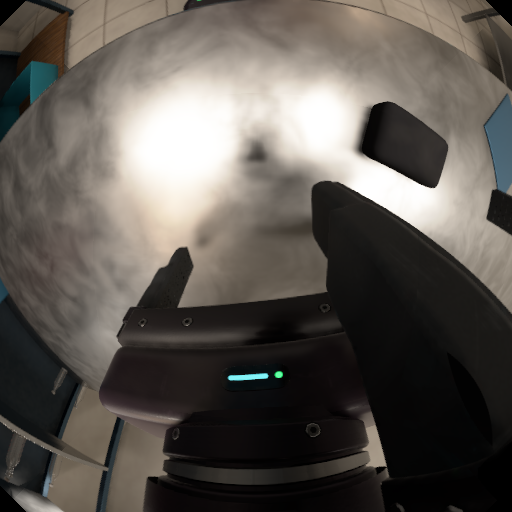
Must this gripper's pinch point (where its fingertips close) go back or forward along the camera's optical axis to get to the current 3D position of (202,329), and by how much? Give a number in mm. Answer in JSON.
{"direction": "back", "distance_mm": 96}

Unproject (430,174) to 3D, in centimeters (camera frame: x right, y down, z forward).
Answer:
(14.4, -6.7, 11.9)

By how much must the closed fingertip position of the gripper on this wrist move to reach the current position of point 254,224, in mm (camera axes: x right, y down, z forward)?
(-2, -20, 11)

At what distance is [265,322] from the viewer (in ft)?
0.222

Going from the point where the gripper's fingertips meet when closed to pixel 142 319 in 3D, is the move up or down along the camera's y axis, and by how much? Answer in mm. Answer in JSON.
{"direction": "down", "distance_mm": 33}

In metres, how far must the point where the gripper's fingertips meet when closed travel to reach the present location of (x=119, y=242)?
0.141

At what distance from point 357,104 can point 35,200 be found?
0.361m

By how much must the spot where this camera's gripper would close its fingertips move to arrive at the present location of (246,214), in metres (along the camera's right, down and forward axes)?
(-0.009, -0.028, 0.006)

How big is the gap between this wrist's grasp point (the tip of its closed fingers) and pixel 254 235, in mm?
20

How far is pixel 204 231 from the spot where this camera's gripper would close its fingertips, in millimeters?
50

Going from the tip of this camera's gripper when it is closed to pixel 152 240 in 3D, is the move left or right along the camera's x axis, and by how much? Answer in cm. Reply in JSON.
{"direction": "left", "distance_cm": 9.9}

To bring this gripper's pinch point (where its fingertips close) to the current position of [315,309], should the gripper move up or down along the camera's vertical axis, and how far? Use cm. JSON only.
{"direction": "down", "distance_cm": 2.5}

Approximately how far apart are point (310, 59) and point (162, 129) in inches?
5.07

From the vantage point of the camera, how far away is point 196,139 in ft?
0.451

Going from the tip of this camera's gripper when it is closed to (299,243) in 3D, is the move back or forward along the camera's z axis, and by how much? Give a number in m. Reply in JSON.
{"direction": "forward", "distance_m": 0.021}

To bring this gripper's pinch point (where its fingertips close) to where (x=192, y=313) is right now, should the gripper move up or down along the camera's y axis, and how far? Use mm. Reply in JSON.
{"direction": "down", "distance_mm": 29}

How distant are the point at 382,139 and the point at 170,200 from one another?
17.3 centimetres

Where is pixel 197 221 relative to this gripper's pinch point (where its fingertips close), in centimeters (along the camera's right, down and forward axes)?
(-5.1, -2.3, 0.8)

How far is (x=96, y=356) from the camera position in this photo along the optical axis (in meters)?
0.306

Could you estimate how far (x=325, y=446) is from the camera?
0.091 ft
